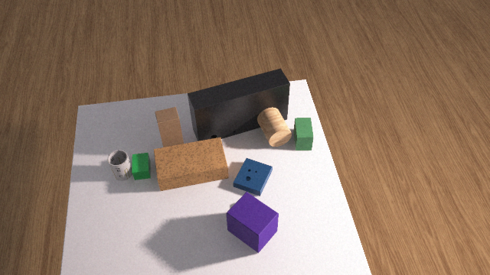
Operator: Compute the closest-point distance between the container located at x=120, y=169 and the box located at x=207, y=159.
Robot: 51 mm
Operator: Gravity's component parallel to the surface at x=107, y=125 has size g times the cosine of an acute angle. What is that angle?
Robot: 90 deg
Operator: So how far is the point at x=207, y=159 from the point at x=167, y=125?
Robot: 104 mm
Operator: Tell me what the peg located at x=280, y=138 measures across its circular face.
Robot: 51 mm
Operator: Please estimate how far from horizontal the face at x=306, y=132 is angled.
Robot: 0 deg
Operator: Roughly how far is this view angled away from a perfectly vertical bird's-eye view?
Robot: 40 deg
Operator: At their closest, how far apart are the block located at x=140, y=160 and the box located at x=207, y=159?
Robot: 13 mm
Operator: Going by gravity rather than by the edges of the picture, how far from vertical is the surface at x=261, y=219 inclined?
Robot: 90 deg
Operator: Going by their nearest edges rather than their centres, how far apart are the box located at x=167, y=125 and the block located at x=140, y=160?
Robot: 33 mm
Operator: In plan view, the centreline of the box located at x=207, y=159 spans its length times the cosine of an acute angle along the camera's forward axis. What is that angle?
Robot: 79 deg
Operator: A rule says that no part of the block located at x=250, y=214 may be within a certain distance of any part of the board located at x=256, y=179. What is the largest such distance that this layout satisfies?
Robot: 39 mm
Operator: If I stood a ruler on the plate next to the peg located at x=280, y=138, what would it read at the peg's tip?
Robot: 67 mm
